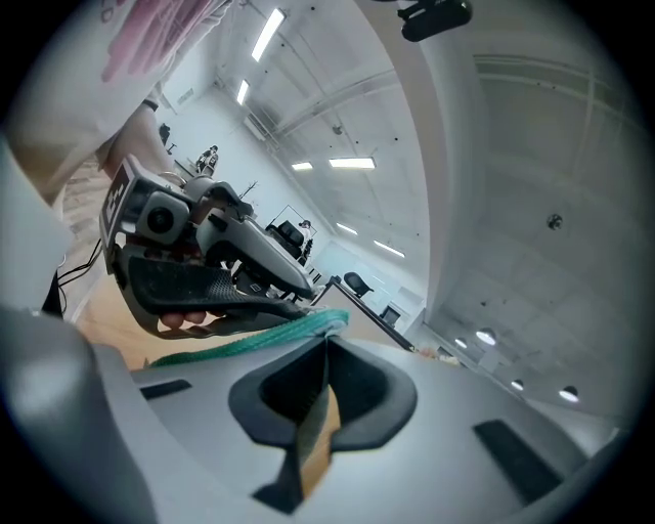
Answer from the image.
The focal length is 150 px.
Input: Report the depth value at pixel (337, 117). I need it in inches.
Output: 103.8 inches.
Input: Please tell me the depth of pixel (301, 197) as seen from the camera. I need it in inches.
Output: 235.3 inches.
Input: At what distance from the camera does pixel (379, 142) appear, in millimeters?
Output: 2648 millimeters.
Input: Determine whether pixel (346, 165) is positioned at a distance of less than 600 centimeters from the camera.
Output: Yes.
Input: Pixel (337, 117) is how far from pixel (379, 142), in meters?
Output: 1.085 meters.
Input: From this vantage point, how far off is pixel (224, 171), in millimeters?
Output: 4020 millimeters.
